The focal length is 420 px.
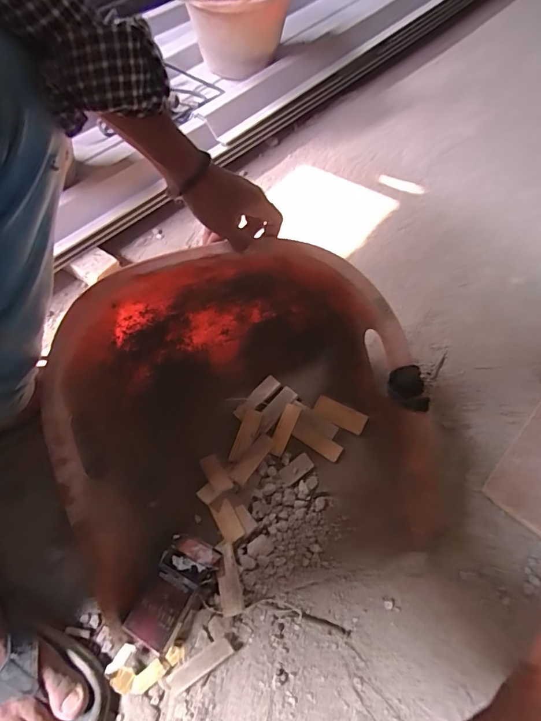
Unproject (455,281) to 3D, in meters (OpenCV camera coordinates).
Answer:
(0.305, -0.130, 0.688)

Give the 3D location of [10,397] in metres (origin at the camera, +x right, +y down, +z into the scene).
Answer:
(-0.303, 0.043, 0.486)

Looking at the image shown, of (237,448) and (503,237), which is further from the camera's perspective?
(503,237)

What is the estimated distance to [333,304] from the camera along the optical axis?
528mm

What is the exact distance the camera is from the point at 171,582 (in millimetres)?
440

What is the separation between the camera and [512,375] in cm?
59.4

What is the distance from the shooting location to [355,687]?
42.3 centimetres

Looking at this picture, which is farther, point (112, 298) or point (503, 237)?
point (503, 237)

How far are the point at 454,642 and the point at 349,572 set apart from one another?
0.404ft

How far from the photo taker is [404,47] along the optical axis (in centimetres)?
104.1

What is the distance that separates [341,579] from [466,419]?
265mm

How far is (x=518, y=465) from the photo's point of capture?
1.677ft

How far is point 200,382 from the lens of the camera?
0.598 metres

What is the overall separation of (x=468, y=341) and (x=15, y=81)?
0.604 meters

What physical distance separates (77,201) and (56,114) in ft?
1.234

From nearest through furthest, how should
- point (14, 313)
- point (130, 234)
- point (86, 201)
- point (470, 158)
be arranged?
point (14, 313) → point (86, 201) → point (130, 234) → point (470, 158)

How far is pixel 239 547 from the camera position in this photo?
480 mm

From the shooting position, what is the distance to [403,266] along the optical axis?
2.326 ft

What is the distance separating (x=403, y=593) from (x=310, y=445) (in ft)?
0.632

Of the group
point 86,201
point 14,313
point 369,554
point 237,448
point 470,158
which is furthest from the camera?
point 470,158

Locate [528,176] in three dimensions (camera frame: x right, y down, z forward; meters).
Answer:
(0.506, -0.361, 0.820)

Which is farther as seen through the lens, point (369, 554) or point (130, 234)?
point (130, 234)

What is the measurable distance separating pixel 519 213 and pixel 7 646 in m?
0.968
